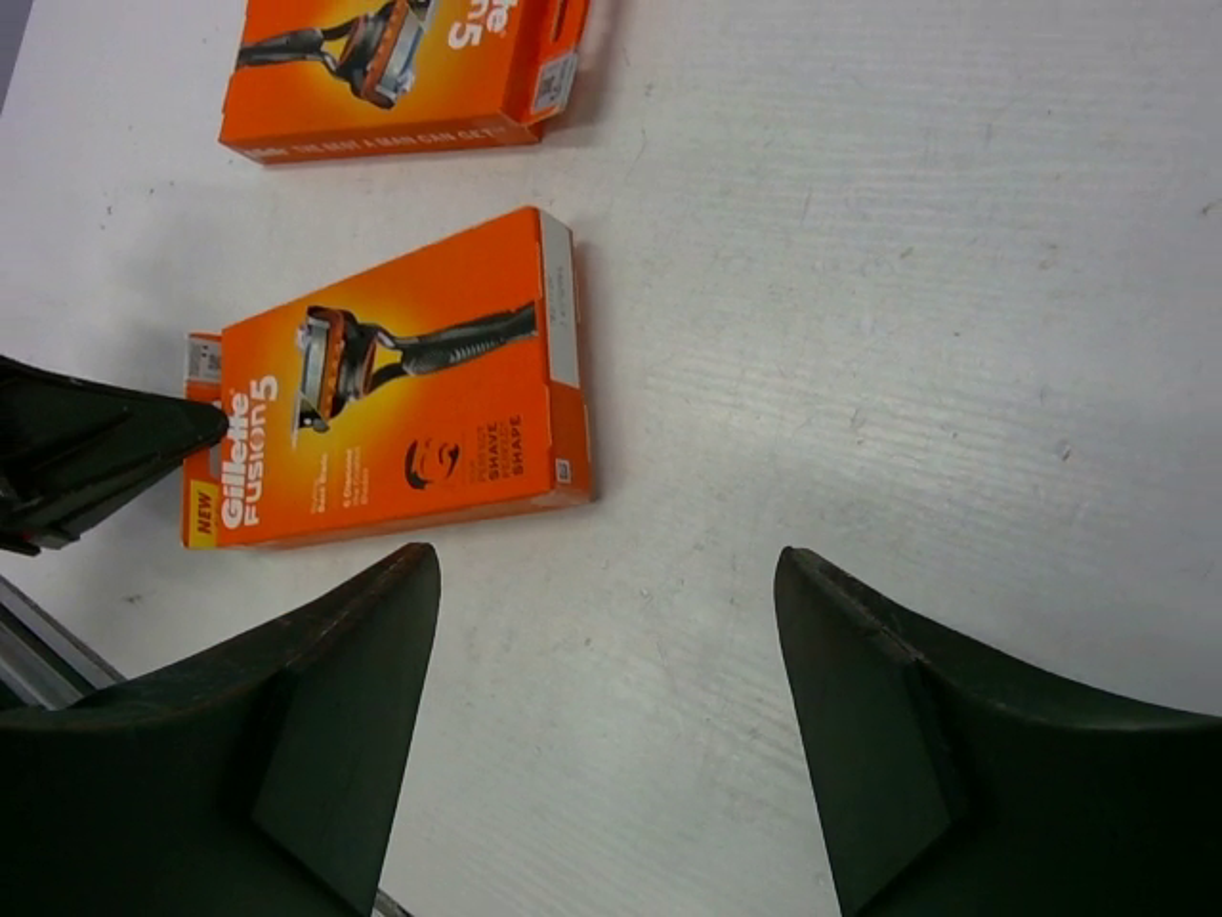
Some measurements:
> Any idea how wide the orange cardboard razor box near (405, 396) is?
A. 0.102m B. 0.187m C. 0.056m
A
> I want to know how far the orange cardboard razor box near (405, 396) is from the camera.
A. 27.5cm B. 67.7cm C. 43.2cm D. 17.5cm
A
